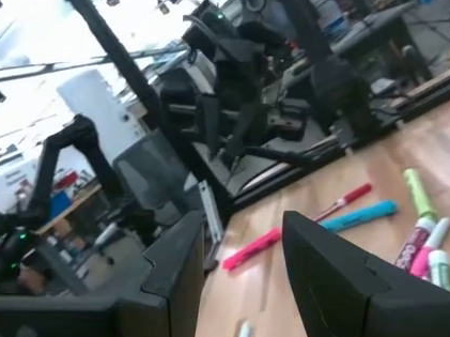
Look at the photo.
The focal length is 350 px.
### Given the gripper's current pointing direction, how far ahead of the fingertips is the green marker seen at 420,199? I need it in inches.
Around 10.9in to go.

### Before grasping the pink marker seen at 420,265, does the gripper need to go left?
No.

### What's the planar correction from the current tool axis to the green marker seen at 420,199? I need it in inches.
It's 9.5in to the right and 5.1in down.

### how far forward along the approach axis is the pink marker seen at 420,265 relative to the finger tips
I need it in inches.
The pink marker seen at 420,265: 7.1in.

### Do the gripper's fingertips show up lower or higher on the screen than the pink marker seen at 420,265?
The gripper's fingertips are higher in the image.

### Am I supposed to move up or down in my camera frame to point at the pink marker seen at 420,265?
Looks like down.

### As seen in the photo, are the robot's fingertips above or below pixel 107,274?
The robot's fingertips appear above pixel 107,274 in the photo.

